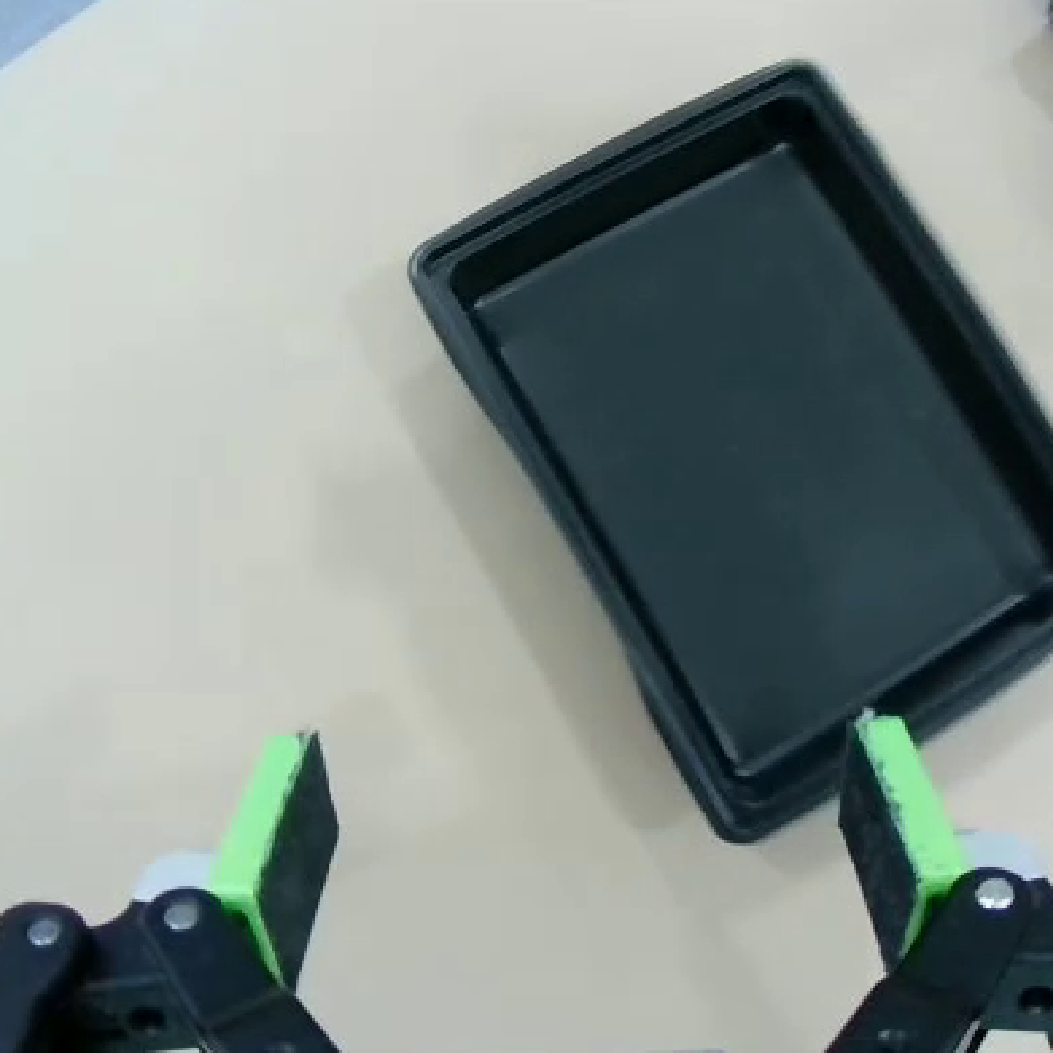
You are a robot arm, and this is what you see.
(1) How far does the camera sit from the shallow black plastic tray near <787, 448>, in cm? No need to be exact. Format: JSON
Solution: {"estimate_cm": 29}
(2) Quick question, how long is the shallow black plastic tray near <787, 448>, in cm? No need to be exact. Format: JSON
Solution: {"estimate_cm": 19}
